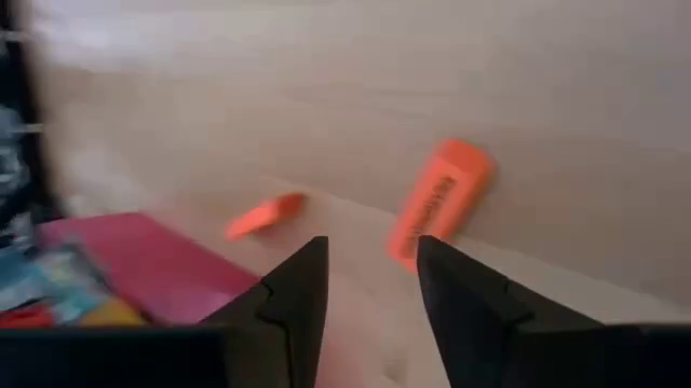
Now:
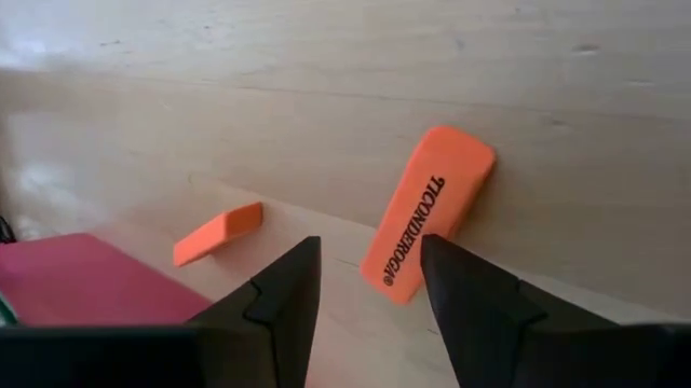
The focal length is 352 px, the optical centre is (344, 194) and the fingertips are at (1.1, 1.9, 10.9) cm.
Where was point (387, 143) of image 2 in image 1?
[410, 151]
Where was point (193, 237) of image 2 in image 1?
[241, 220]
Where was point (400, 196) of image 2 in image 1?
[418, 191]
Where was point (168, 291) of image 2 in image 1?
[216, 263]
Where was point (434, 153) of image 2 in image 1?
[447, 160]
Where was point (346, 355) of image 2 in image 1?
[365, 314]
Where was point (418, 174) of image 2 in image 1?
[434, 175]
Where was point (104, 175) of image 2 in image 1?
[159, 164]
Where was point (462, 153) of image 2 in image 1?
[468, 160]
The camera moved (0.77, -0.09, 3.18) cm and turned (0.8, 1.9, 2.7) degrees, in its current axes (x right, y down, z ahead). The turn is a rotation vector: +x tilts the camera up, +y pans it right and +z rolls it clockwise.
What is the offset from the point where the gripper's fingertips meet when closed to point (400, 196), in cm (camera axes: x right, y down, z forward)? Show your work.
Same point in image 1: (418, 191)
Lens distortion: small
Corrected for the turn = (418, 191) rotated by (-0.8, -1.9, -2.7) degrees = (406, 193)
Parallax in x = 406 - 400 = 6 px, too small to triangulate
Depth ~ 10.6 cm
Right of the camera = (x - centre x) * depth / focal length = (400 - 344) * 10.6 / 352 = 1.7 cm
Down from the camera = (y - centre y) * depth / focal length = (196 - 194) * 10.6 / 352 = 0.1 cm
Offset = (right, down, depth) - fingertips = (1.7, 0.1, 10.6) - (1.1, 1.9, 10.9) = (0.6, -1.8, -0.3) cm
Between the fingers? maybe
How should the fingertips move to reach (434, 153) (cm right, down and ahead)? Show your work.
Same point in image 1: (447, 160)
Lens distortion: small
Corrected for the turn = (447, 160) rotated by (-0.8, -1.9, -2.7) degrees = (433, 161)
Parallax in y = 161 - 153 = 8 px, too small to triangulate
Depth ~ 9.8 cm
Right of the camera = (x - centre x) * depth / focal length = (434 - 344) * 9.8 / 352 = 2.5 cm
Down from the camera = (y - centre y) * depth / focal length = (153 - 194) * 9.8 / 352 = -1.1 cm
Offset = (right, down, depth) - fingertips = (2.5, -1.1, 9.8) - (1.1, 1.9, 10.9) = (1.4, -3.0, -1.1) cm
Between the fingers? no
